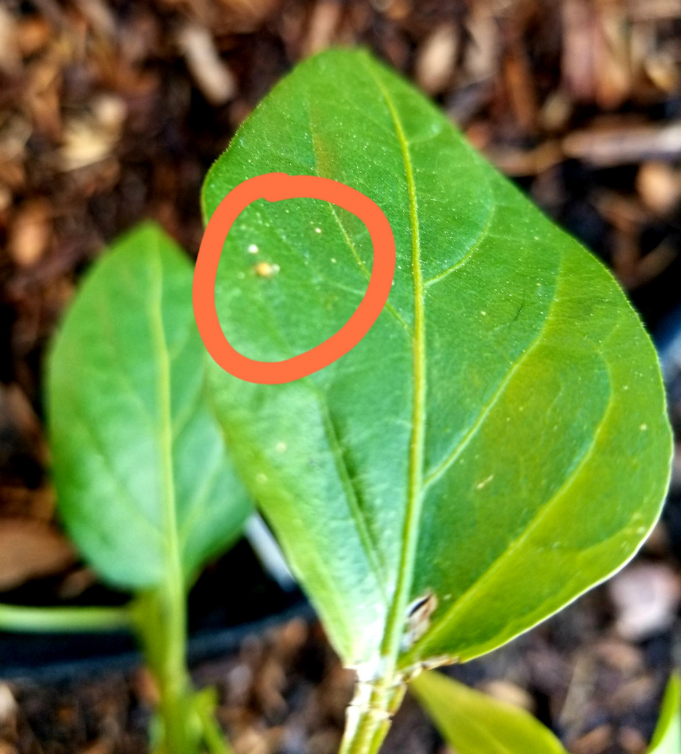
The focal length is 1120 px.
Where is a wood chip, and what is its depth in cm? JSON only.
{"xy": [206, 63], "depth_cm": 21.0}
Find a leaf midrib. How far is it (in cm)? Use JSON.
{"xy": [416, 406], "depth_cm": 12.6}
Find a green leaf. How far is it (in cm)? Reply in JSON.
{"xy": [438, 381], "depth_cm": 12.6}
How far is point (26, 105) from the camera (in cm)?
20.6
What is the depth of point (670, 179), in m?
0.22
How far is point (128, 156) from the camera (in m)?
0.21
